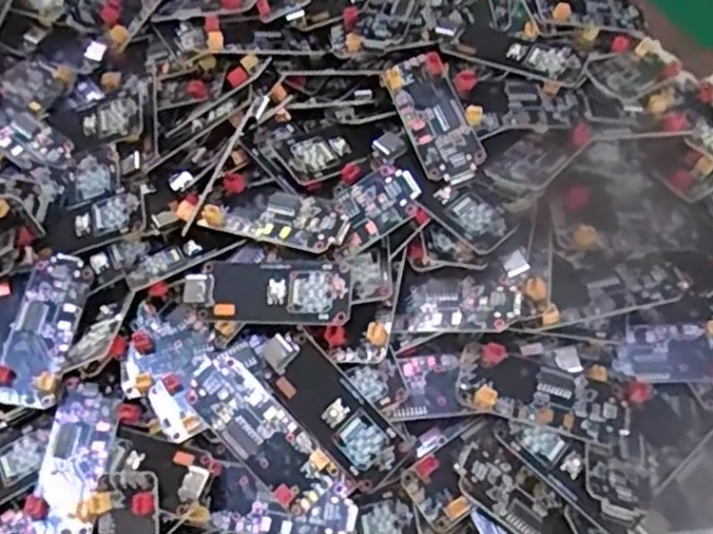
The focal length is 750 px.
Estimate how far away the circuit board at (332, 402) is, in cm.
21.7
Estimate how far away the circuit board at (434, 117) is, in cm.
24.1
